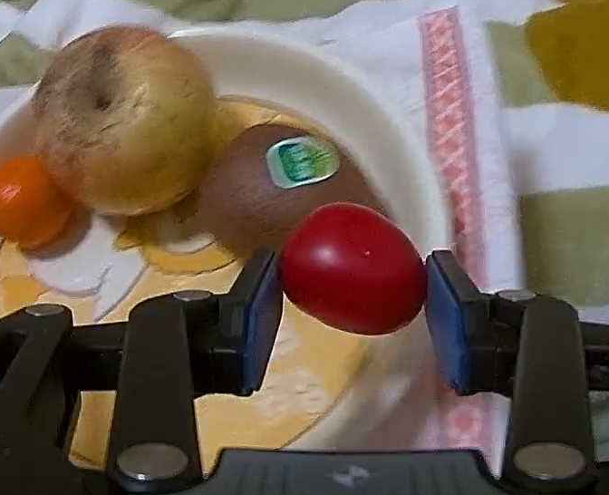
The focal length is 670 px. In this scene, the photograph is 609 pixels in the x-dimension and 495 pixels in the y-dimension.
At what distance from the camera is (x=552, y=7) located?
1.550 feet

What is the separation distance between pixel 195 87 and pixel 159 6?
0.379 m

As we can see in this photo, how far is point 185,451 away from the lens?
6.7cm

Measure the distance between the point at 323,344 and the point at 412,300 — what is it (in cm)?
10.1

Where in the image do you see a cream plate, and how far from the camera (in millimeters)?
[367, 111], 253 millimeters

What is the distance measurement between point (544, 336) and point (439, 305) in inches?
1.51

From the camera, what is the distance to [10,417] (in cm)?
6.8

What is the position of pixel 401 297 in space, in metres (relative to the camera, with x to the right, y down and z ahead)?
(0.020, 0.011, 0.140)

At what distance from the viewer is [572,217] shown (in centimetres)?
39.4

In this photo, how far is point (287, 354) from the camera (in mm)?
239

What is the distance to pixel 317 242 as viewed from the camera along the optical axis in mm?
142

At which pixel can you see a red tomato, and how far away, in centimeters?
(353, 280), 13.8 centimeters

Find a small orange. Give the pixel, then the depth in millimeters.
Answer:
(24, 198), 252 millimeters

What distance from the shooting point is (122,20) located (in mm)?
556

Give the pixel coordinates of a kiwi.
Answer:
[290, 179]

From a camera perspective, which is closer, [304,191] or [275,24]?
[304,191]

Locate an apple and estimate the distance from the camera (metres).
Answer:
(127, 133), 0.226 metres

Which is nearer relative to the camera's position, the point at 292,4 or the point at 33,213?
the point at 33,213

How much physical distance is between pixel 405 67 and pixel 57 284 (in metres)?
0.184

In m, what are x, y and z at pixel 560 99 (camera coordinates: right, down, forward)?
(0.169, -0.094, 0.417)

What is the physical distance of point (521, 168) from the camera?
41.4 centimetres

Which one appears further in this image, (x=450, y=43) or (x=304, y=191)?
(x=450, y=43)
